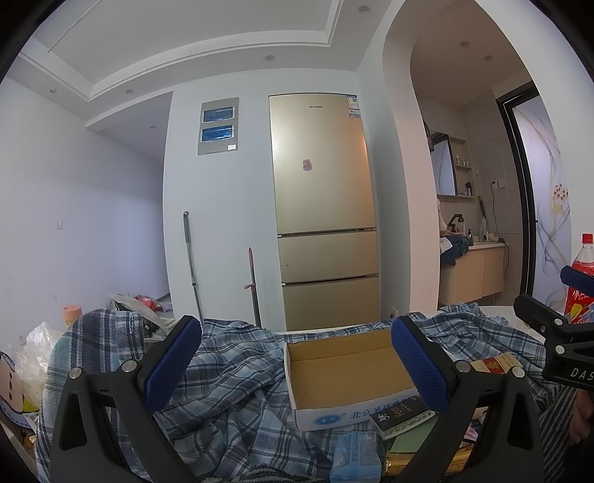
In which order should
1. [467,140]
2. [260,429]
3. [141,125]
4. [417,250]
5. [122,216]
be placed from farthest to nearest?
[122,216] → [141,125] → [467,140] → [417,250] → [260,429]

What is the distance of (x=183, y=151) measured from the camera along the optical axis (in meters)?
1.56

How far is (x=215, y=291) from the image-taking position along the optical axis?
165.2cm

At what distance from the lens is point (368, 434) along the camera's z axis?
0.16 m

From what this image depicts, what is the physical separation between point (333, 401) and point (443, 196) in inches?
79.10

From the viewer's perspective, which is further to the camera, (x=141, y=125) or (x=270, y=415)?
(x=141, y=125)

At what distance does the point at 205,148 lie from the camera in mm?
1575

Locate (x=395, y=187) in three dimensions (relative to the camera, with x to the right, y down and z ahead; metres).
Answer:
(0.656, -0.418, 1.380)

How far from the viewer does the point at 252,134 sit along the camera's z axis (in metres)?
1.59

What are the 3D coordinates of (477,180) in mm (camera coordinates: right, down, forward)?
(1825, -710, 1688)

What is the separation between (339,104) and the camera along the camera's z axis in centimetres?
110.8

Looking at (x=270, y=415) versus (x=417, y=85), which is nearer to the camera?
(x=270, y=415)

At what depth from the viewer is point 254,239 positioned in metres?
1.64

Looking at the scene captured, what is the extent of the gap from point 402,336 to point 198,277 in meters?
1.75

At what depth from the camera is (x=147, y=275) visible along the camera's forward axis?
9.640ft

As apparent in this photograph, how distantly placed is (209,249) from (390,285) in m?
1.37

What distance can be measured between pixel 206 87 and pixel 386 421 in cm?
230.0

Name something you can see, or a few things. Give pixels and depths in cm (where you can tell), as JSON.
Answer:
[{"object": "blue tissue packet", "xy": [355, 459]}, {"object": "dark pack", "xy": [403, 418], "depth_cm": 16.7}, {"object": "gold fridge", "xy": [323, 212], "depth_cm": 114.5}, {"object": "blue plaid shirt", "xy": [230, 375], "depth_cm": 30.6}]
